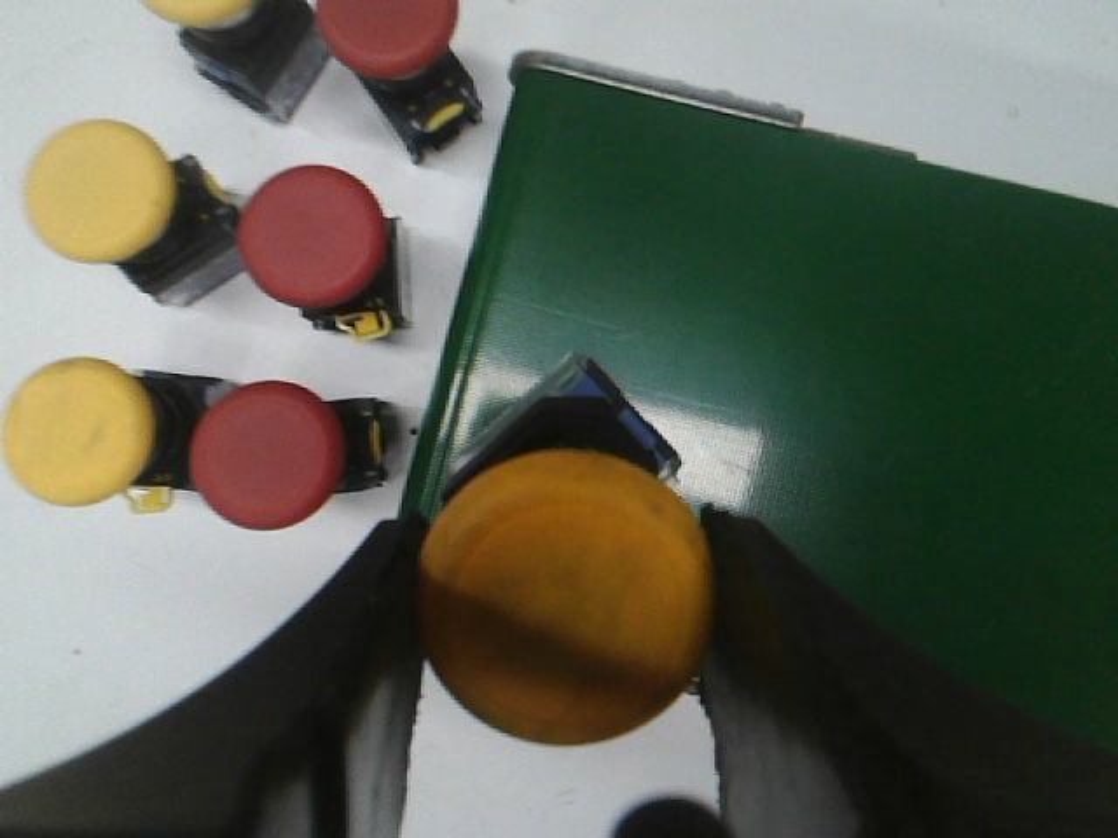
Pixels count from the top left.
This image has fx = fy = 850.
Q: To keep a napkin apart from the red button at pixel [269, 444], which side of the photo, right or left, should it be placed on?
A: right
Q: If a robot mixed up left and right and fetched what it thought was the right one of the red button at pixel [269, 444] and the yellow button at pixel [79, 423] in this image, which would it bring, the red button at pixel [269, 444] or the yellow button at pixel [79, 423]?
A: the yellow button
